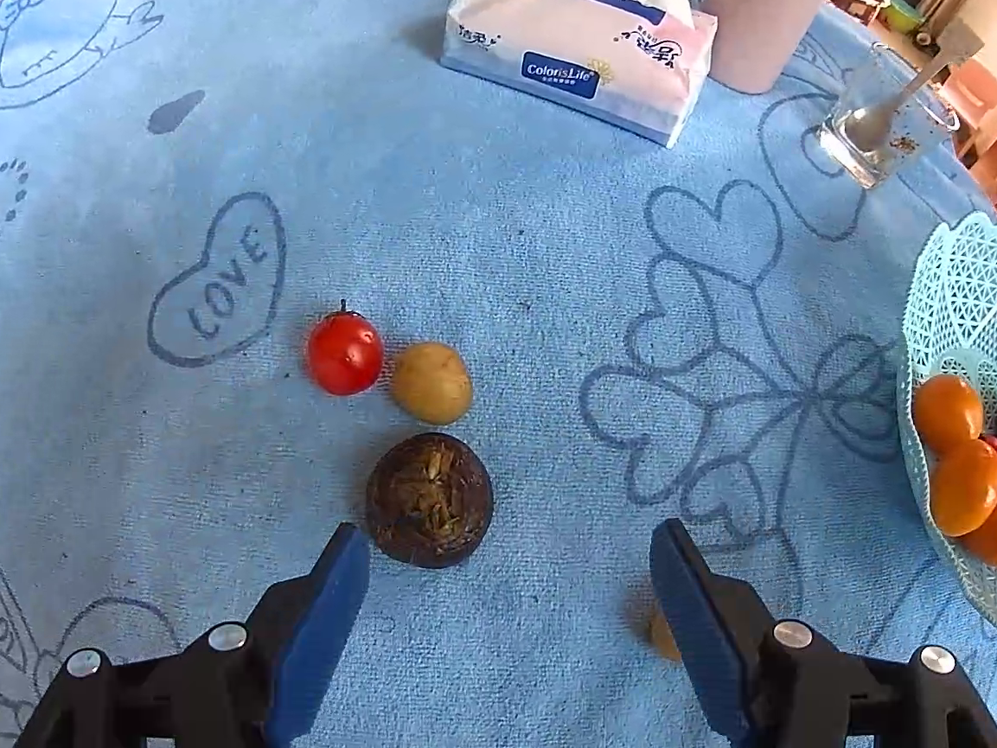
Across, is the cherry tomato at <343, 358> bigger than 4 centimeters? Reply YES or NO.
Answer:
NO
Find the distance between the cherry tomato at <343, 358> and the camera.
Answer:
16.5 centimeters
